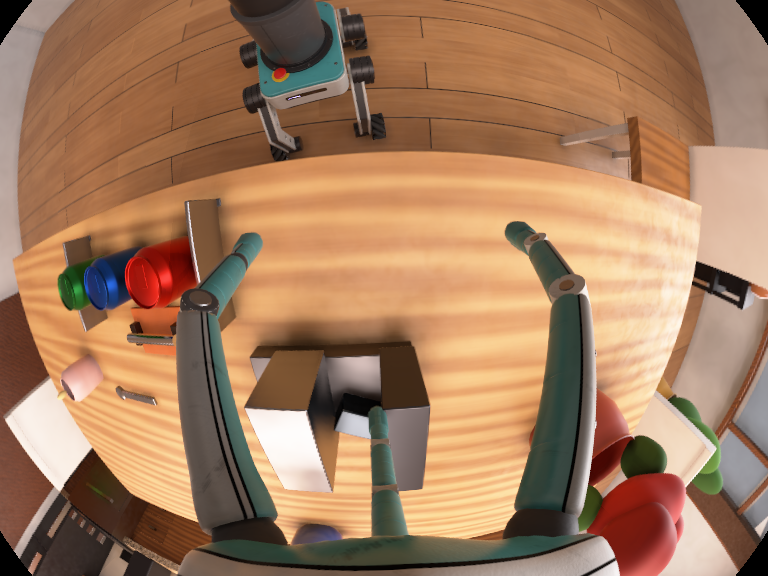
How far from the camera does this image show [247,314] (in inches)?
12.34

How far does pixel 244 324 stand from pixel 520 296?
355mm

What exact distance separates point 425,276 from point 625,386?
1.751ft

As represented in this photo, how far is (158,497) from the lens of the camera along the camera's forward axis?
51.8 cm

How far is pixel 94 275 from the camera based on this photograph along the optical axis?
188 millimetres

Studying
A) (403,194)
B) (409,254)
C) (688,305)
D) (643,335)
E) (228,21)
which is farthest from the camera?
(688,305)

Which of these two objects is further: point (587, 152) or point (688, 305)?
point (688, 305)

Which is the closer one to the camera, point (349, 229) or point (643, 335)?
point (349, 229)

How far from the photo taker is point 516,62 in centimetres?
81.8

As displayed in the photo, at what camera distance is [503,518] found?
0.545 m

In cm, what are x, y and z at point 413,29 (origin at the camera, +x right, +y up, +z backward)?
(12.3, 107.4, -77.4)

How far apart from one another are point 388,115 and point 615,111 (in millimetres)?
1249

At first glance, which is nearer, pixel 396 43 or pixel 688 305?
pixel 396 43

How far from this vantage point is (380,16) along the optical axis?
0.746 metres

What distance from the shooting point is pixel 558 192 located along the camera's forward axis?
0.280 meters

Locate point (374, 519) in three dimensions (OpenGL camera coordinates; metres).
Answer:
(-0.004, -0.101, -0.090)

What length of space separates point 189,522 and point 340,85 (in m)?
2.757

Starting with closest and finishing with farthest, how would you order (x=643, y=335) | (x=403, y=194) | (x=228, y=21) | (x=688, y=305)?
(x=403, y=194) → (x=643, y=335) → (x=228, y=21) → (x=688, y=305)

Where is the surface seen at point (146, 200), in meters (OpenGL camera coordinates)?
(-0.320, 0.118, -0.258)

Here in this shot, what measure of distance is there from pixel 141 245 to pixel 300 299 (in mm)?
257

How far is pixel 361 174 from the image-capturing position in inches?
10.62

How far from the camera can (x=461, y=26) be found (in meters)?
0.764

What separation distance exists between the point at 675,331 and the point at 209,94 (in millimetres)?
1781
